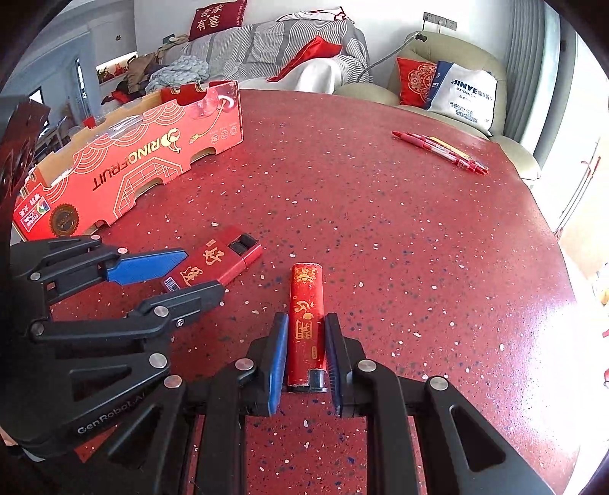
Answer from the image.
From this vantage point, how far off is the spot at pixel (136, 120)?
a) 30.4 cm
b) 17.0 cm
b
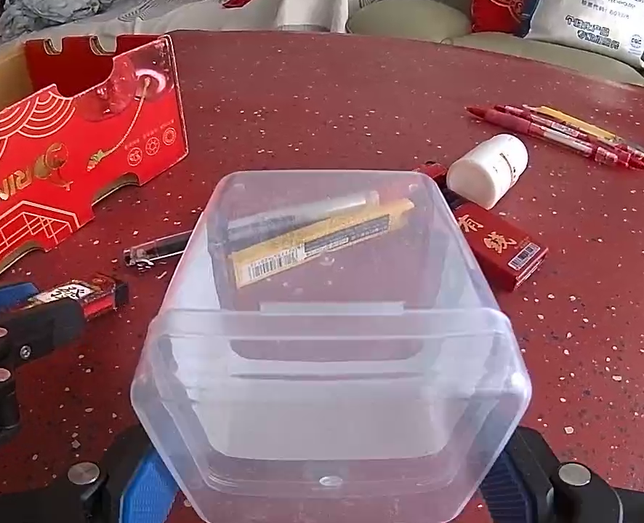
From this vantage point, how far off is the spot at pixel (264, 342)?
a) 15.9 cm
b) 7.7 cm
b
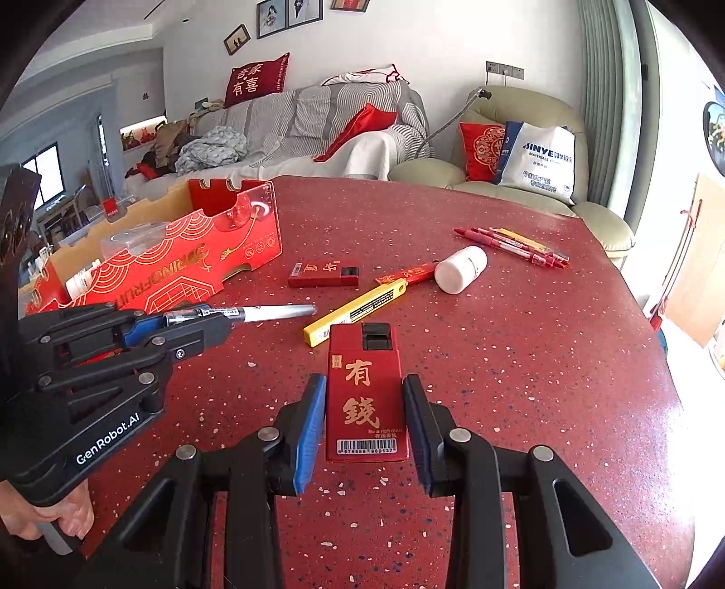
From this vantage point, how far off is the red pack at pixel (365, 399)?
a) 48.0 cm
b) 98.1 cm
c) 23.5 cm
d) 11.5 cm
d
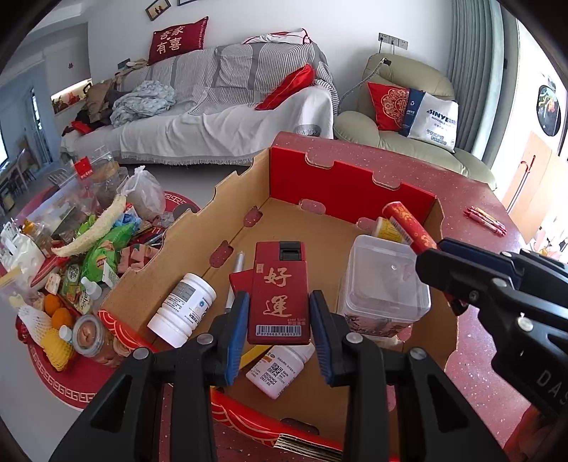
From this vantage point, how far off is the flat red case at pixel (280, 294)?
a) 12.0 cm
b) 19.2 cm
a
